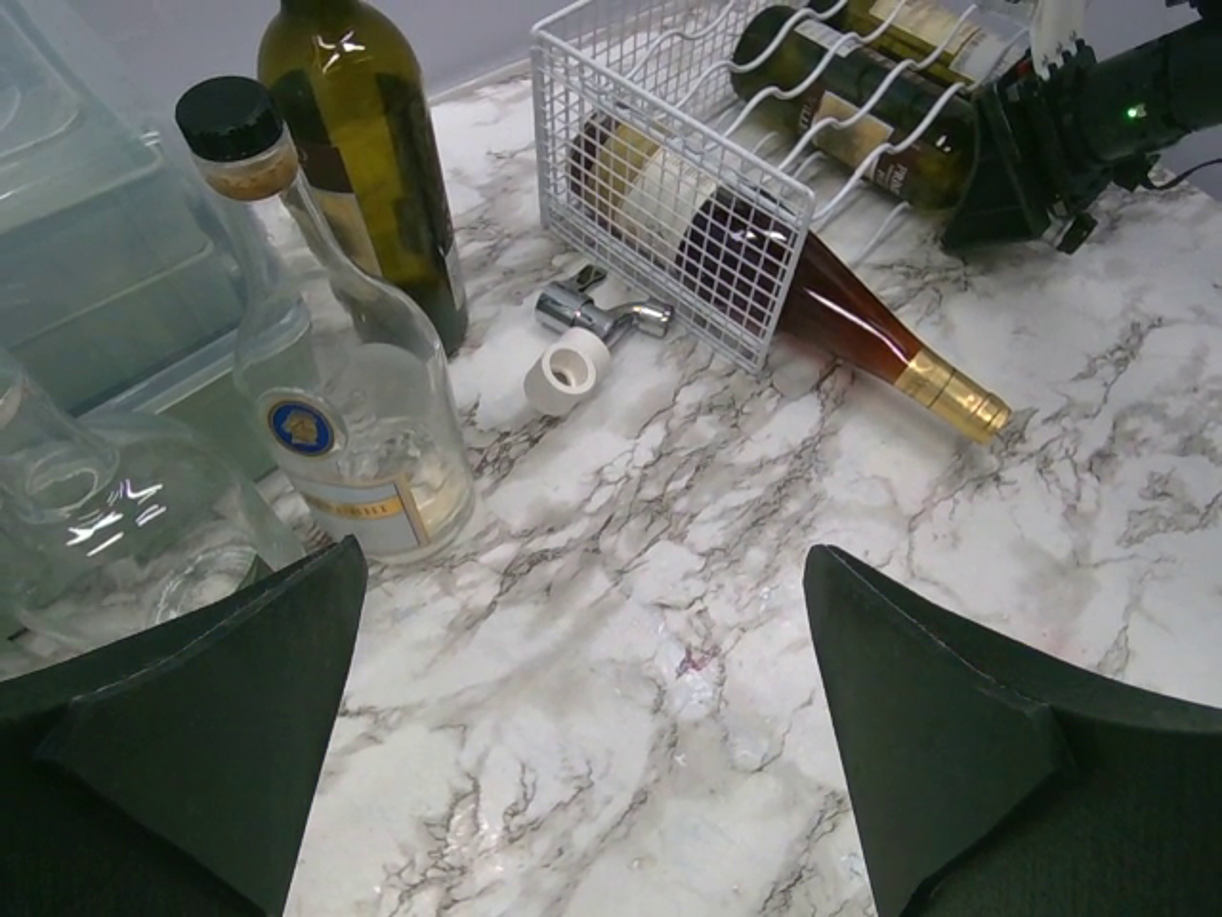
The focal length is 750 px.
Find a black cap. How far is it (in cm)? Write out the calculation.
Position in the image: (226, 115)
Endpoints: (186, 140), (270, 98)
Apparent span = sqrt((270 - 186)**2 + (140 - 98)**2) = 94 px
True span ~ 2.7 cm
Distance = focal length * true span / apparent span = 750 * 2.7 / 94 = 21.5 cm
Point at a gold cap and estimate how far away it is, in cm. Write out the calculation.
Position in the image: (930, 381)
Endpoints: (907, 365), (1000, 429)
Apparent span = sqrt((1000 - 907)**2 + (429 - 365)**2) = 113 px
True span ~ 6.4 cm
Distance = focal length * true span / apparent span = 750 * 6.4 / 113 = 42.5 cm
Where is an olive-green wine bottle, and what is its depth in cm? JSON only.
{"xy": [337, 65], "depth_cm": 32.5}
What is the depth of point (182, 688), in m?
0.088
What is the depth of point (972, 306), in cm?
53.2
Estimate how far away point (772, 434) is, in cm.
47.1
